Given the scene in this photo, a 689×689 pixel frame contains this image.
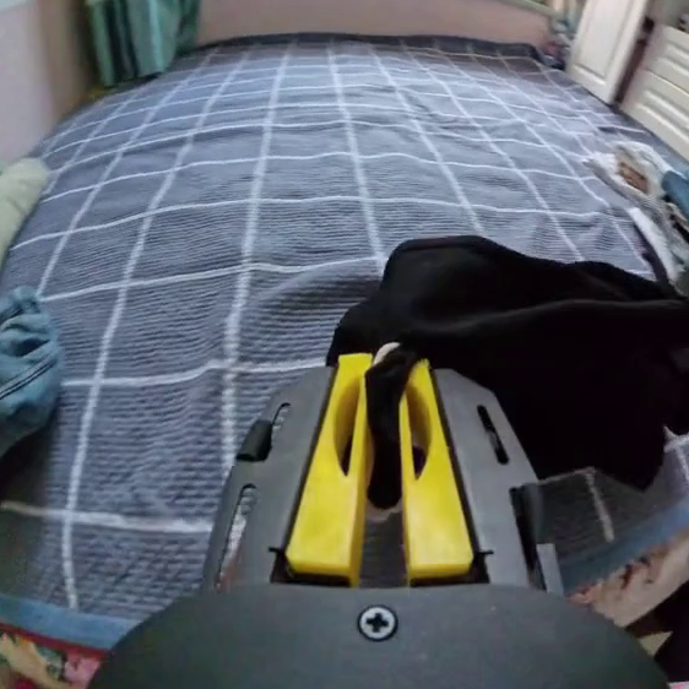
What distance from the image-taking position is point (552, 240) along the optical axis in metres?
0.536

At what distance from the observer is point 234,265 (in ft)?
1.514

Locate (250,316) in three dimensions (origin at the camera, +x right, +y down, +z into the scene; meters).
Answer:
(-0.114, -0.033, 0.412)

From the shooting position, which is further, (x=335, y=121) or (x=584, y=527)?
(x=335, y=121)

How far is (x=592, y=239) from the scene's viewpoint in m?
0.550

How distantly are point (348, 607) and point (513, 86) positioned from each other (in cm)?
171.0

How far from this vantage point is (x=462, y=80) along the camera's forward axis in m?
1.081

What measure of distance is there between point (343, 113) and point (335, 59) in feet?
2.236

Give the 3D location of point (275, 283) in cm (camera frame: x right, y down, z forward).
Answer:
(-9.0, -7.8, 44.1)

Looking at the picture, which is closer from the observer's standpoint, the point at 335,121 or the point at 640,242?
the point at 640,242

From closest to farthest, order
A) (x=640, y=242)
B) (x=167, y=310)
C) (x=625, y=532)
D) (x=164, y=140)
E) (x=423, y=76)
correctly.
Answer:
(x=625, y=532) → (x=167, y=310) → (x=640, y=242) → (x=164, y=140) → (x=423, y=76)

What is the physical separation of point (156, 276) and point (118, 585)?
388mm

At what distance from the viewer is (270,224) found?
0.510 m

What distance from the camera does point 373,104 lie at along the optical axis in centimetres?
82.6

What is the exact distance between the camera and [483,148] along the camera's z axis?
72.5 cm

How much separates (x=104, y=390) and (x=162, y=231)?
0.926 feet

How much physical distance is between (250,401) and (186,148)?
0.651 metres

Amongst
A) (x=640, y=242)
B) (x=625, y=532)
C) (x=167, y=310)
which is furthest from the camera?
(x=640, y=242)

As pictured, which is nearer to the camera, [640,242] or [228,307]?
[228,307]

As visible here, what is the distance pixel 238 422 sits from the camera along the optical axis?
0.338 meters

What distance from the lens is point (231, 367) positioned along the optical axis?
0.374m

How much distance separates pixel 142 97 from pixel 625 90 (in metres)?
1.993

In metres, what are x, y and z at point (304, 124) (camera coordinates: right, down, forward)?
(-0.107, -0.523, 0.733)
